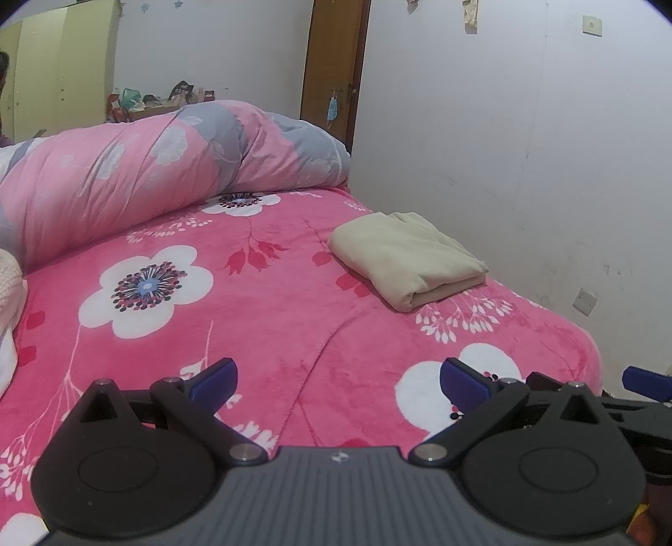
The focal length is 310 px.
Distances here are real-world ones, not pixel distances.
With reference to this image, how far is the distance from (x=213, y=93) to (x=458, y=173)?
1.691m

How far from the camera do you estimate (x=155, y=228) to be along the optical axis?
2.006 feet

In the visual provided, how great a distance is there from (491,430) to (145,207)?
2.405 ft

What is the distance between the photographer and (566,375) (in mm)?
359

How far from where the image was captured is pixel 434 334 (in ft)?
1.377

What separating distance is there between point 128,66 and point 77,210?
2.022 meters

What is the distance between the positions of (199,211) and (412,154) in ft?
3.795

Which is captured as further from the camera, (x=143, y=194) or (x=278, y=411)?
(x=143, y=194)

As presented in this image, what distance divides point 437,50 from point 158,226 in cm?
143.1

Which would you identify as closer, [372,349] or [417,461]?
[417,461]

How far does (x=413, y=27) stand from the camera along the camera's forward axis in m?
1.163

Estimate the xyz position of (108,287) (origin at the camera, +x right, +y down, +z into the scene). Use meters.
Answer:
(-0.397, -0.008, 0.430)

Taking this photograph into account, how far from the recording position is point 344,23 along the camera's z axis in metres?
1.520

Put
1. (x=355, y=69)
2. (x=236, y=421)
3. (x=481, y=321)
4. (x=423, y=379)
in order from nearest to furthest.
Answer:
(x=236, y=421), (x=423, y=379), (x=481, y=321), (x=355, y=69)

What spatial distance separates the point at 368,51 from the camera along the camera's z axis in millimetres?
1480

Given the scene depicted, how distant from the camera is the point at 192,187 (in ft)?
2.155

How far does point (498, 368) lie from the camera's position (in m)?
0.364

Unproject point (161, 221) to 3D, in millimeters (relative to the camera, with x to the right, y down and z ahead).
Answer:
(-421, -165, 639)

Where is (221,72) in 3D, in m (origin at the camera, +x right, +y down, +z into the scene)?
(-0.899, -1.669, 1.822)

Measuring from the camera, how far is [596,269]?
0.831 m

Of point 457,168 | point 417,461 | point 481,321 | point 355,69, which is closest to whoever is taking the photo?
point 417,461

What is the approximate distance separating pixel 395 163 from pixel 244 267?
1.331 metres

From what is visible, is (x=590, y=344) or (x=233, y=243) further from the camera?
(x=233, y=243)
